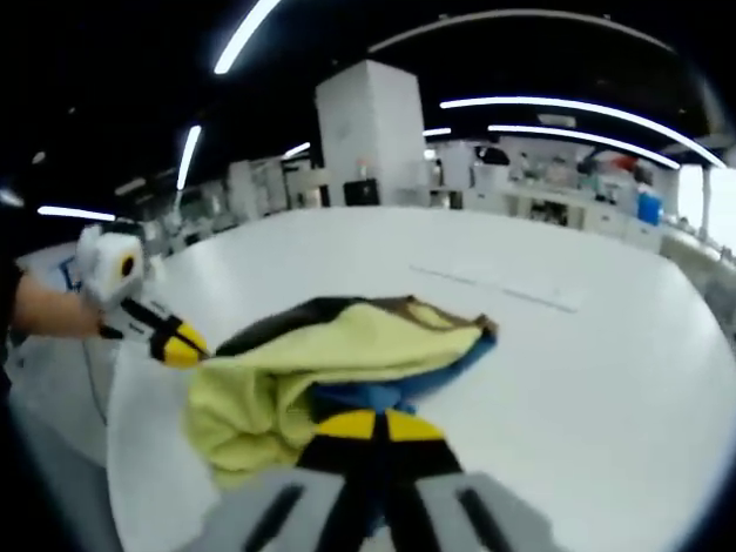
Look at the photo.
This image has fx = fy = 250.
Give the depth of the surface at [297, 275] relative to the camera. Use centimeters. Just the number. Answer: 50.2
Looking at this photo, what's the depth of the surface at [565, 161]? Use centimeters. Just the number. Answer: 396.6
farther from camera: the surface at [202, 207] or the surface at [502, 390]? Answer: surface at [202, 207]
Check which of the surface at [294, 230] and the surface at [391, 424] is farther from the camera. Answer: surface at [294, 230]
